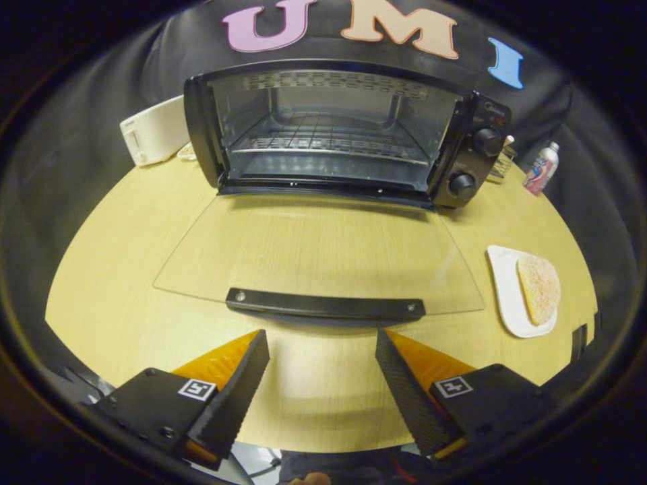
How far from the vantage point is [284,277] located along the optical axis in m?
0.197

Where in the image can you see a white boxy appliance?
[152,130]

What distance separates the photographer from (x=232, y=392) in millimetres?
66

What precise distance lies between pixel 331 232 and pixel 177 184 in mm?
273

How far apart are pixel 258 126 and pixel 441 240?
32.0 cm

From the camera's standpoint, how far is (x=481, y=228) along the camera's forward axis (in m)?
0.263

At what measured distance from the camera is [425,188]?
240 millimetres

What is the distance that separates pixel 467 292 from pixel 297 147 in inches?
10.70

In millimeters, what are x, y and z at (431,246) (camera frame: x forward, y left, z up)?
(234, -125, -4)

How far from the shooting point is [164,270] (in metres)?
0.193

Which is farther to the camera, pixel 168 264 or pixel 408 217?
pixel 408 217

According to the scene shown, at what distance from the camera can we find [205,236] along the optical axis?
0.226 metres

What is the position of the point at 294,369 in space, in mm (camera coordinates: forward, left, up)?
(147, 23, -115)

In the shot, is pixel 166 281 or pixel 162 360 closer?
pixel 162 360

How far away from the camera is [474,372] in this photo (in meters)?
0.063

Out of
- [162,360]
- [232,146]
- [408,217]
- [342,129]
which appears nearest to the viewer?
[162,360]

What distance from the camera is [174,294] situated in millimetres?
178

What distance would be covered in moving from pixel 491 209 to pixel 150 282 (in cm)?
50.7
